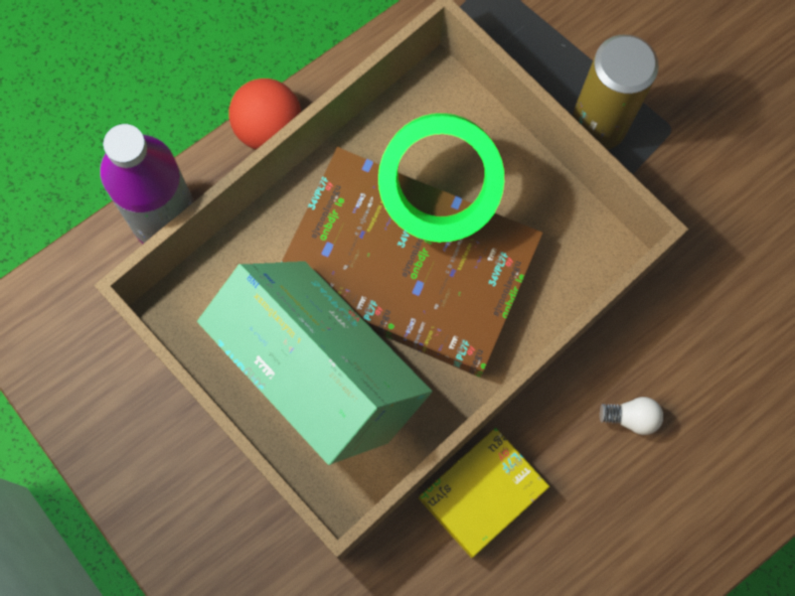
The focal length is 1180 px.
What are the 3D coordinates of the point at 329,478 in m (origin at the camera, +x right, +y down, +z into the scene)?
(-0.058, 0.155, 1.009)

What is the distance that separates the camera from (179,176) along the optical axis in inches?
37.94

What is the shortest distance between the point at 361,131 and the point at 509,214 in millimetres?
157

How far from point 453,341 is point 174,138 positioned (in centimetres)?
95.8

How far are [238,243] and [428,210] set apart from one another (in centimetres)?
17.5

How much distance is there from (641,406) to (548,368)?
8.9 cm

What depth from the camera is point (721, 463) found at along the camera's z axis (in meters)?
1.021

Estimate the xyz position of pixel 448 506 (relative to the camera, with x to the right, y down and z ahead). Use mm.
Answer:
(43, 174, 981)

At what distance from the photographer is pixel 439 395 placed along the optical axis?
40.50 inches

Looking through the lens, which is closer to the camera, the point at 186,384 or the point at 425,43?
the point at 186,384

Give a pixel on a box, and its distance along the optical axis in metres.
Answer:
(483, 492), 0.985 metres

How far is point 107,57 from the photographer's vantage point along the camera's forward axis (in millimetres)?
1868

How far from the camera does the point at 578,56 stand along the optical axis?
1118 millimetres

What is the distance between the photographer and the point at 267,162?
1.023 m

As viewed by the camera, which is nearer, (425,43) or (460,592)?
(460,592)

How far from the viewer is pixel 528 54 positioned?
111.8cm

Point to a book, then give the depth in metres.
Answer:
[409, 270], 1.026 metres

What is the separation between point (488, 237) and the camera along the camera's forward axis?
3.395 ft
